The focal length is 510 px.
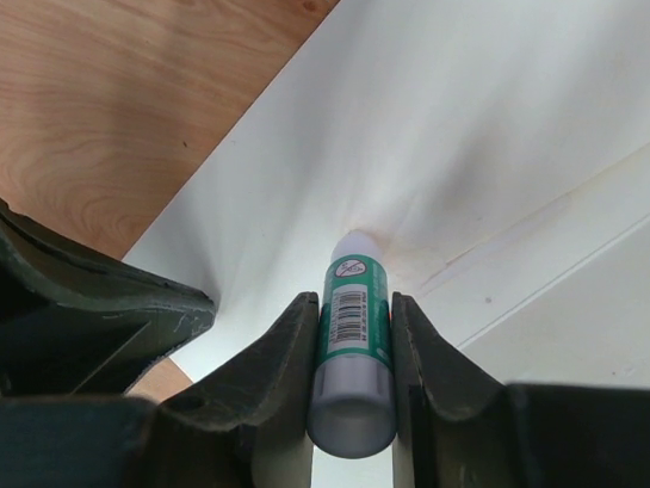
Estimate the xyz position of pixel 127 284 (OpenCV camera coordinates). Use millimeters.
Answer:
(-57, 12, 150)

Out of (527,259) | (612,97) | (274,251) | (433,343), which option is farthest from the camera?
(274,251)

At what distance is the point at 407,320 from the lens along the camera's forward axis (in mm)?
117

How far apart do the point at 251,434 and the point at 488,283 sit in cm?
12.5

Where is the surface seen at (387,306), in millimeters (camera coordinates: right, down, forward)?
(17, 17, 142)

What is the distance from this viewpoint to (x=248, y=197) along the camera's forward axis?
0.610 feet

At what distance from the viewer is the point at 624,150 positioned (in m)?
0.143

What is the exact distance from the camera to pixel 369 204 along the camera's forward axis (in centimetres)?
17.3

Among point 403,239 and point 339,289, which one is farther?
point 403,239

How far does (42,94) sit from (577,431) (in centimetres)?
21.9

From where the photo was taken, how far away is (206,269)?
0.201 m

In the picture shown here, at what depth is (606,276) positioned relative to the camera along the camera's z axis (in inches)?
6.13

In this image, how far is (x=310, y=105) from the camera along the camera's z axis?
168 mm

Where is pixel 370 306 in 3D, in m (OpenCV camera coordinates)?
(0.012, 0.016, 0.135)

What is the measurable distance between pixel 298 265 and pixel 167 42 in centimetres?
8.9

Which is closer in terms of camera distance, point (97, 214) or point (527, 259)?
point (527, 259)

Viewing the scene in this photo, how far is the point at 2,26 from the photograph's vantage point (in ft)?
0.640

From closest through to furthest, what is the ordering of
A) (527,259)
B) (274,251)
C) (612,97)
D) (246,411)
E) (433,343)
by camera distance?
(246,411) < (433,343) < (612,97) < (527,259) < (274,251)

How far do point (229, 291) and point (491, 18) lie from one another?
0.132 meters

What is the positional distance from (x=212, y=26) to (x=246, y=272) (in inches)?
3.41

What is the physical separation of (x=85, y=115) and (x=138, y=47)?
0.036 metres

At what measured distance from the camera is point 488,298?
0.557 feet

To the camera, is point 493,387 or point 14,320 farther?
point 14,320
